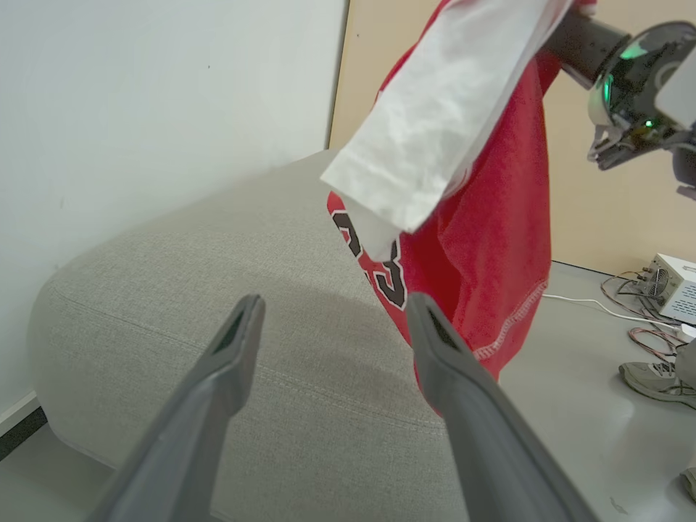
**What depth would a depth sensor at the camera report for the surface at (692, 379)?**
Around 816 mm.

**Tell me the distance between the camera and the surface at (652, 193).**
Roughly 1349 mm from the viewpoint.

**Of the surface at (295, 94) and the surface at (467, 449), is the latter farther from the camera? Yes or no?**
No.

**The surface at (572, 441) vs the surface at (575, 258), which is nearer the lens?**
The surface at (572, 441) is the nearer one.

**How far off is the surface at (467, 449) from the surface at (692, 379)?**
approx 1106 mm

